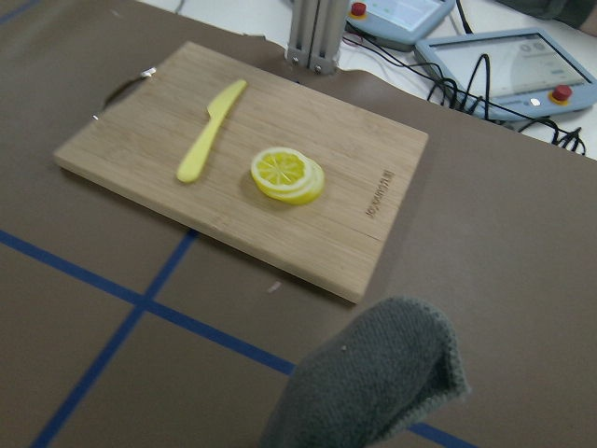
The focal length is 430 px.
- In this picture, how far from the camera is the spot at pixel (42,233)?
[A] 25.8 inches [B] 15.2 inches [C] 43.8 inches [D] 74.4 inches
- [B] 15.2 inches
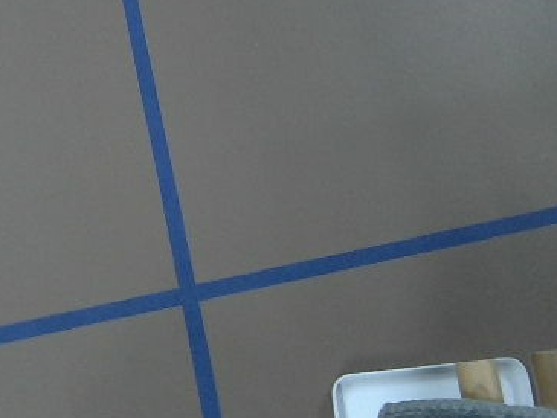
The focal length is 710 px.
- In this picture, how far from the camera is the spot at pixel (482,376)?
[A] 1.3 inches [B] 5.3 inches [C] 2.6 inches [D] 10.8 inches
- [D] 10.8 inches
